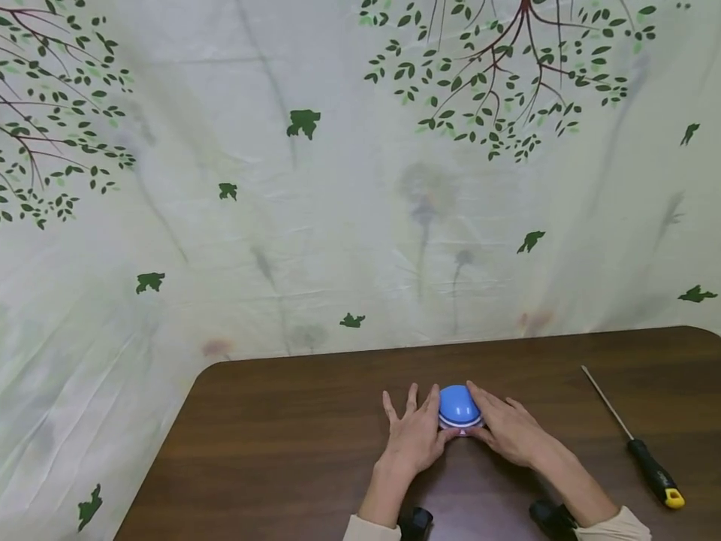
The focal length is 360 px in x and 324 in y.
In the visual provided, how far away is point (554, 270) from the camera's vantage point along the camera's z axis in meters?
0.587

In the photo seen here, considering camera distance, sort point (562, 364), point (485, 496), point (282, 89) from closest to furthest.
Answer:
1. point (282, 89)
2. point (485, 496)
3. point (562, 364)

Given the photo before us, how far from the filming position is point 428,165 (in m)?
0.475

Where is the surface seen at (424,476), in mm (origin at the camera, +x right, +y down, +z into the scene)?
(94, 334, 521)

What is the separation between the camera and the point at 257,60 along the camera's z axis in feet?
1.327

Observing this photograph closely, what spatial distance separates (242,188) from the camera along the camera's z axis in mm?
507

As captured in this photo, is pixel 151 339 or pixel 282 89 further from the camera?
pixel 151 339

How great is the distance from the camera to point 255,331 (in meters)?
0.707

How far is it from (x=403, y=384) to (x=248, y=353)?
33.0cm

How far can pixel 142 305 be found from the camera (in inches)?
24.52

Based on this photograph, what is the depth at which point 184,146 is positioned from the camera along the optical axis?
0.473m

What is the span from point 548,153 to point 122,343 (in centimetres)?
69.5

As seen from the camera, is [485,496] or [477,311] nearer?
[485,496]

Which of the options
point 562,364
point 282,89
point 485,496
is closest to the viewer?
point 282,89

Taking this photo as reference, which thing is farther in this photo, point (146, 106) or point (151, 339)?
point (151, 339)

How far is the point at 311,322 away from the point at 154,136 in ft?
1.346

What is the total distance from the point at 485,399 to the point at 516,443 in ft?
0.303

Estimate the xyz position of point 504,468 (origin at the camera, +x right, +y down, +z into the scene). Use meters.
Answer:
(0.206, 0.313, 0.505)

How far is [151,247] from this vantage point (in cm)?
57.8

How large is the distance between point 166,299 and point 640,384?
0.816 metres

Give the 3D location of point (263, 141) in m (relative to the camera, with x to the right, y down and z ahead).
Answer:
(-0.123, -0.183, 0.464)

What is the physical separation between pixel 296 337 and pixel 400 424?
29.1 cm

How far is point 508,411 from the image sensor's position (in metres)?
0.490
